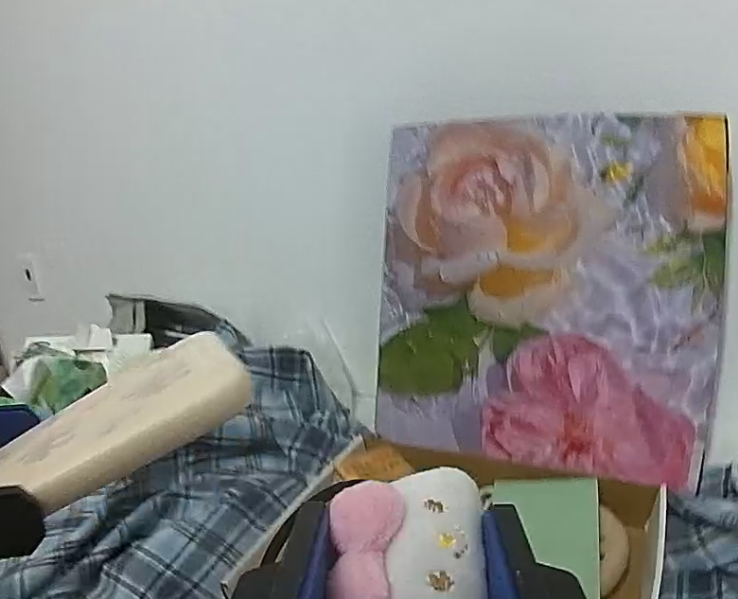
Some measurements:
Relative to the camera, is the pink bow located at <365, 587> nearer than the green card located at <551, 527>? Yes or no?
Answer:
yes
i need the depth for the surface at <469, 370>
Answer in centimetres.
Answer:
The depth is 48.4 centimetres.
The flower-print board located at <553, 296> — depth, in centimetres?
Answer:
44.1 centimetres from the camera.
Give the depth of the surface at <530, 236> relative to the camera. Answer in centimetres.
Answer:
About 45.4 centimetres from the camera.
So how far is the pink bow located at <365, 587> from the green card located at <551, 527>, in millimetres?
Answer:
My estimate is 273 millimetres.
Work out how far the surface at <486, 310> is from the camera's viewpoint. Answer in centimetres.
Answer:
It's about 47.6 centimetres away.
